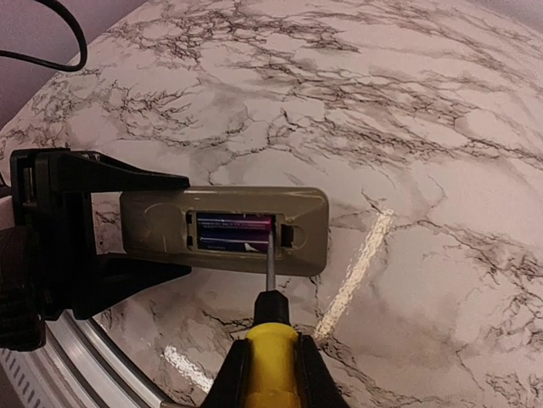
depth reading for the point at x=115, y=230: 0.24m
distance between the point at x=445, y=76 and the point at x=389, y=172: 0.17m
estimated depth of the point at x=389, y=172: 0.22m
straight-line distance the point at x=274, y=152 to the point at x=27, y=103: 0.54m
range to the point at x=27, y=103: 0.43m
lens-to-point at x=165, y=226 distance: 0.16m
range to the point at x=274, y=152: 0.25m
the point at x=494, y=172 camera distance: 0.20m
